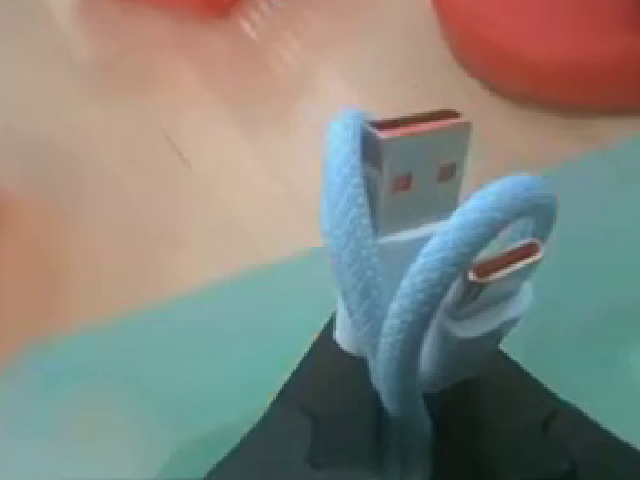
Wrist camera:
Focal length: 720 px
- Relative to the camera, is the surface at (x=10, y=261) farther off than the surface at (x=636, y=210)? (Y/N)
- Y
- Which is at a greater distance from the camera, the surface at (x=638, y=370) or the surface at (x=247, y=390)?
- The surface at (x=247, y=390)
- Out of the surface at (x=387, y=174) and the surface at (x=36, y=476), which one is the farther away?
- The surface at (x=36, y=476)
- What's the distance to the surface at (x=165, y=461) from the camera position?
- 240 mm
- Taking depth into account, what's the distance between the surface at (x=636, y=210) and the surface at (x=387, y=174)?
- 161 mm
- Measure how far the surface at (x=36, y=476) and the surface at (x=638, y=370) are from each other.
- 203 mm
